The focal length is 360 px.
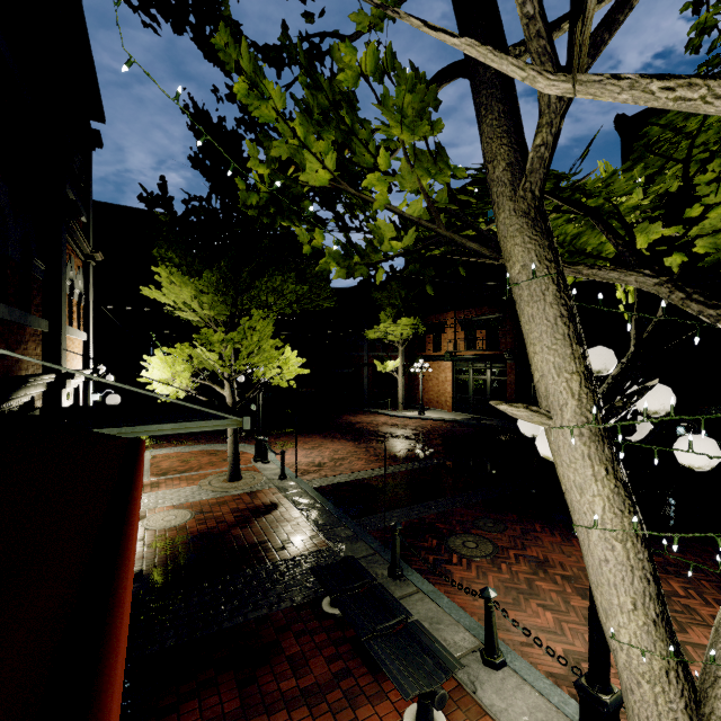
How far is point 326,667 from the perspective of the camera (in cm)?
425

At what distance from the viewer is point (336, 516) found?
27.2 feet

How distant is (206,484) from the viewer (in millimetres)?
10375

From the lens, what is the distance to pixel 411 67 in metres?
2.14

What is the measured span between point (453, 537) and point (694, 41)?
8.06 meters

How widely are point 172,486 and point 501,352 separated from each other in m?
18.4

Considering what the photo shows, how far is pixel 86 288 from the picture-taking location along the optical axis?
28.0 ft

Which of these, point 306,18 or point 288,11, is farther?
point 288,11

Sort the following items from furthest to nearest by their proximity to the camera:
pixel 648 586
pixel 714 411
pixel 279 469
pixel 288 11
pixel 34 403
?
pixel 288 11 > pixel 714 411 > pixel 279 469 > pixel 34 403 > pixel 648 586

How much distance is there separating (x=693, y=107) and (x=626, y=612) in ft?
7.79

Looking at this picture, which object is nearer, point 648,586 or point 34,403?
point 648,586

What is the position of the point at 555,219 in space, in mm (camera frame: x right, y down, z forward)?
(2071, -1498, 3820)

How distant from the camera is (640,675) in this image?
1.92 m

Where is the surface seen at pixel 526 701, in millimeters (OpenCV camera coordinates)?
(1753, 3595, 3803)

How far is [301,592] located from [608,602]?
15.8 ft

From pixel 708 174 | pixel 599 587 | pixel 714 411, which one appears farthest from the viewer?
pixel 714 411

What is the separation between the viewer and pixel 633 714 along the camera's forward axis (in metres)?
1.98

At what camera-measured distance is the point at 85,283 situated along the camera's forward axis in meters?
8.52

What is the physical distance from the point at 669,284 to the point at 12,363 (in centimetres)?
675

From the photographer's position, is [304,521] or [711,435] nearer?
[304,521]

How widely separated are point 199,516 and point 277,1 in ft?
352

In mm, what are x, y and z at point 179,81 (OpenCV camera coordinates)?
(-39968, -61633, 79688)

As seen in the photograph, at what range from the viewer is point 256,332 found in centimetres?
1011
